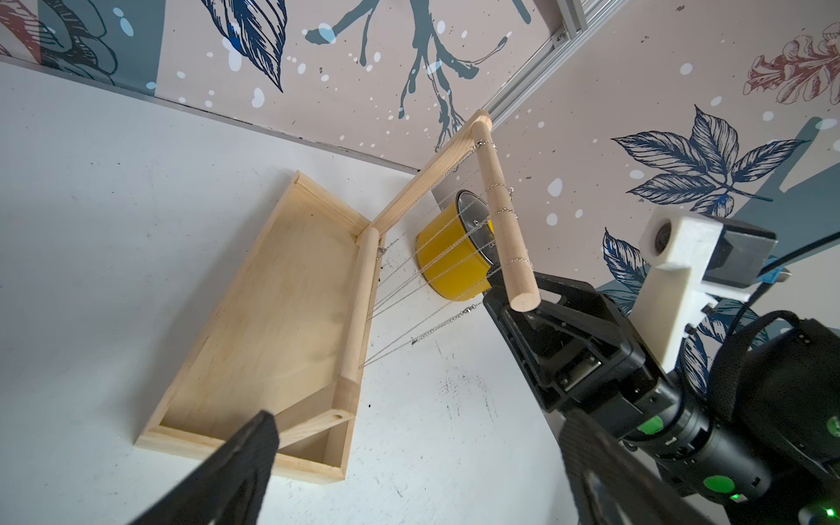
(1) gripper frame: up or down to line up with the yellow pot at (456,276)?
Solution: down
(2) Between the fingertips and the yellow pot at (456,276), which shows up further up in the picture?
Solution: the yellow pot at (456,276)
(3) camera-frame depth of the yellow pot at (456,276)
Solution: 19.8in
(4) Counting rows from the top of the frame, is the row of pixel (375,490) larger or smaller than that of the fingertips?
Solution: larger
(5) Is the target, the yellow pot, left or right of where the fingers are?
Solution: right
